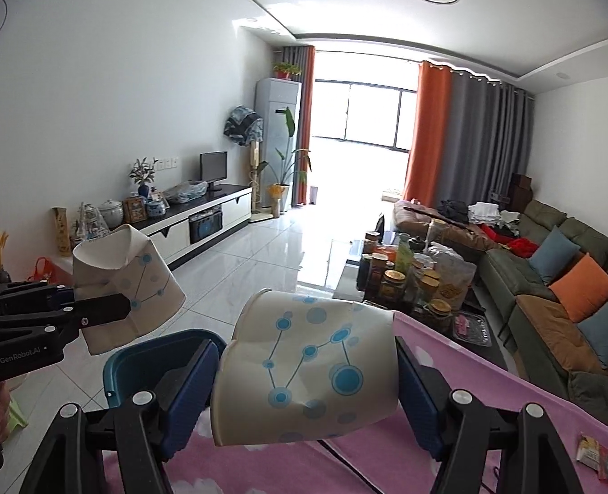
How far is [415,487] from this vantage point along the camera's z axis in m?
0.158

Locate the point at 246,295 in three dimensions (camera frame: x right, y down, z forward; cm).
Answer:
(-36.4, 30.8, 171.6)

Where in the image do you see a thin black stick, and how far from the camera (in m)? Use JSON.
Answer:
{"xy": [360, 476], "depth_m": 0.172}

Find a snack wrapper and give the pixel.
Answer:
(596, 452)

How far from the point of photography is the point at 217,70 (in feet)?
7.618

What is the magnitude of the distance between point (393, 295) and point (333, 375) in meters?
0.968

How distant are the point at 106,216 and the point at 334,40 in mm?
3172

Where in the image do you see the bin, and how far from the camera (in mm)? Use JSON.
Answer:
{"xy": [141, 358], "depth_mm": 340}

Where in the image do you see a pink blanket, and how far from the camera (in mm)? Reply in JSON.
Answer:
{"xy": [299, 493], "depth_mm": 155}

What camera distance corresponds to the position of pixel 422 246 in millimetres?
1487

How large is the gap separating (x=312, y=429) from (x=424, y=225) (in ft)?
7.364

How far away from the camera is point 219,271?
6.528 feet

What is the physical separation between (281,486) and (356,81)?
4228 millimetres

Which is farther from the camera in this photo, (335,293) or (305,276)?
(305,276)

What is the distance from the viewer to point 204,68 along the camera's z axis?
2.127 m

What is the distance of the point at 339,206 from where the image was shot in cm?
419.8

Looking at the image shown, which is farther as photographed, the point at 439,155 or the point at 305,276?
the point at 439,155

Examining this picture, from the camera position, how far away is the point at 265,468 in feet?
0.569

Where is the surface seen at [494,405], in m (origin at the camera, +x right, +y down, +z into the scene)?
(0.236, 0.187, 0.237)

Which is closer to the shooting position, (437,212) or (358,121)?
(437,212)

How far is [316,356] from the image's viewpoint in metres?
0.107

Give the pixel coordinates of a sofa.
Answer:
(545,324)
